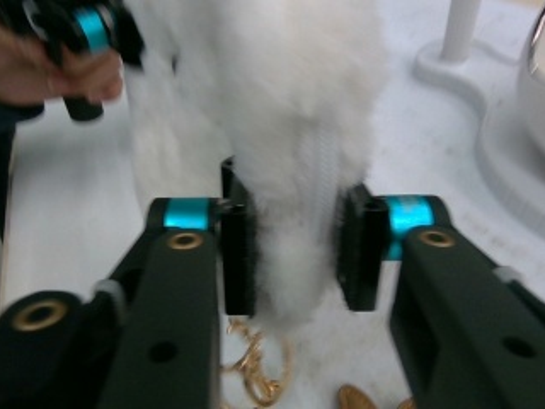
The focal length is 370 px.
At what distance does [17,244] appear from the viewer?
254 millimetres

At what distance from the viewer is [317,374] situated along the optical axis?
164mm

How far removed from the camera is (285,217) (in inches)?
3.91

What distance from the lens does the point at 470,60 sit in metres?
0.291

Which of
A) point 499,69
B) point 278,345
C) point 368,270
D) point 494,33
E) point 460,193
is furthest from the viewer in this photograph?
point 494,33

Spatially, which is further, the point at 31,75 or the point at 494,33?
the point at 494,33

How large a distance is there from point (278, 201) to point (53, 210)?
24.3cm

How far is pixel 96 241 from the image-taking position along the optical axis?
243 mm

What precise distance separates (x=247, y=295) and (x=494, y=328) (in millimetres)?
53

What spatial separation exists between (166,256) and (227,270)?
0.023 metres

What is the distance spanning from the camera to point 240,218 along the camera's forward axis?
8.6 centimetres

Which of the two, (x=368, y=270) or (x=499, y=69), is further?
(x=499, y=69)

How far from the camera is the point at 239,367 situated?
0.167 meters

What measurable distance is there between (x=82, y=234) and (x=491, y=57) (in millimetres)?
332

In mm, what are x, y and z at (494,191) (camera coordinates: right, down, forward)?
(126, -7, 213)

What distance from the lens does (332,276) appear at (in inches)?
4.15

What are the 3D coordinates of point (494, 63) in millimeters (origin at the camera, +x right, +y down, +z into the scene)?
(166, -105, 281)
